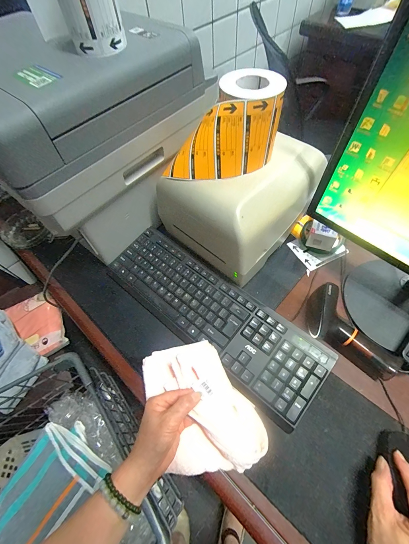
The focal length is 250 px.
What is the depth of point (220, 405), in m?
0.322
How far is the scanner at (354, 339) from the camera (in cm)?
39.9
